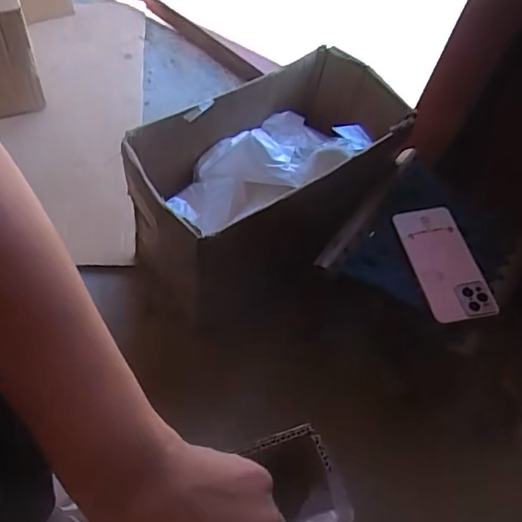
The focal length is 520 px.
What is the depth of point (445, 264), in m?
0.627
